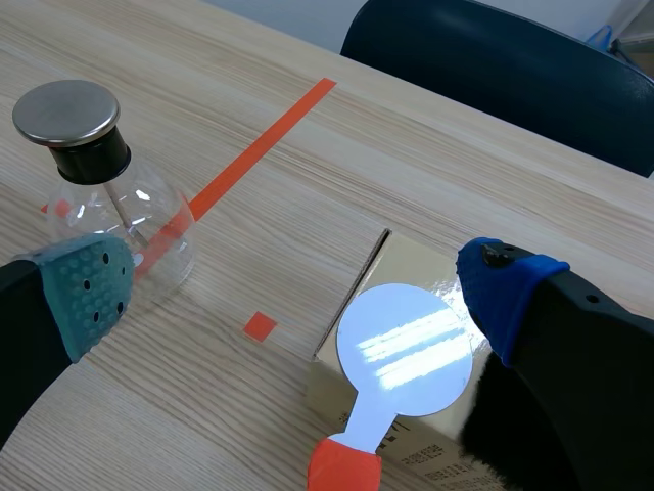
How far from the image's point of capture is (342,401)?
0.224 metres

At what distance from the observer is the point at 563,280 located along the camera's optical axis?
82 millimetres

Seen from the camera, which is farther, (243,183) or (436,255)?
(243,183)

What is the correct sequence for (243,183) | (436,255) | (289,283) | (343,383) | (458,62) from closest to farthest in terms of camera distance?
1. (343,383)
2. (436,255)
3. (289,283)
4. (243,183)
5. (458,62)

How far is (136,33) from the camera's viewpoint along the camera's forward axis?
520 millimetres

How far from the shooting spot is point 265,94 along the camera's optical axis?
0.476 meters

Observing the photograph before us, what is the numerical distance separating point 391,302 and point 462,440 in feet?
0.246

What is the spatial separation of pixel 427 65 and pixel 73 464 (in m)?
0.561

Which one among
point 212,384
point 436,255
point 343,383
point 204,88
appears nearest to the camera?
point 343,383

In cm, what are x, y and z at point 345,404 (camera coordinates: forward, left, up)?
(22.7, -0.7, -9.2)

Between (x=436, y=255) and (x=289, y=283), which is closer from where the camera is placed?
(x=436, y=255)

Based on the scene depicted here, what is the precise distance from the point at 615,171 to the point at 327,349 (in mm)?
447

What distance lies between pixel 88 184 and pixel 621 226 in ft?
1.586

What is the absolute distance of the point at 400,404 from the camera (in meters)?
0.191

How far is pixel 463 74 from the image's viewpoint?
1.728 feet

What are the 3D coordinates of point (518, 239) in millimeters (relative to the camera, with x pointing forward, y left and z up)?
(389, -182, 3)

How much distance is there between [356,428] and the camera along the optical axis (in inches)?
7.18

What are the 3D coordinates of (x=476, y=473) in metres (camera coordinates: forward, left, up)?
(0.198, -0.072, -0.116)

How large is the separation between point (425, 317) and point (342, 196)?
0.202m

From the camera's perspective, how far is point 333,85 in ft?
1.642

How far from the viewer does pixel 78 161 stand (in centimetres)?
21.2

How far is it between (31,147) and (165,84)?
15.7 cm

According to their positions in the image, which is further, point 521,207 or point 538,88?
point 538,88
